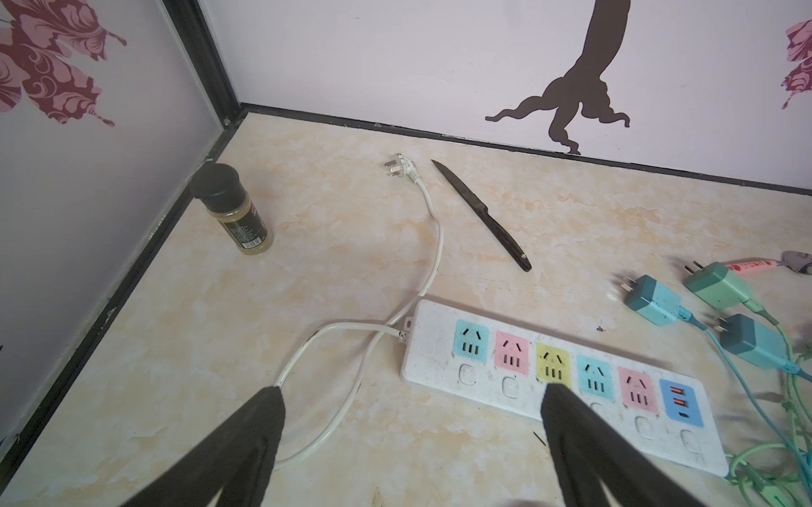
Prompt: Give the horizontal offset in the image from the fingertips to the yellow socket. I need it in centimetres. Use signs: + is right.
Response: +14.3

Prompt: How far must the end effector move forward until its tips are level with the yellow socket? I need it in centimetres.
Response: 13.7

